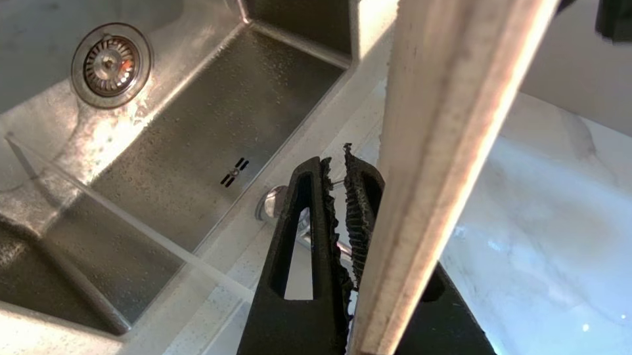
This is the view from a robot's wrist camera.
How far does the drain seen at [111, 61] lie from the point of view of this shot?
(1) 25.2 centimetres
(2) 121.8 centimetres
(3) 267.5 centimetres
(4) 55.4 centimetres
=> 4
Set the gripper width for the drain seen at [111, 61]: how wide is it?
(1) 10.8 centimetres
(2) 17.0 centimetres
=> 1
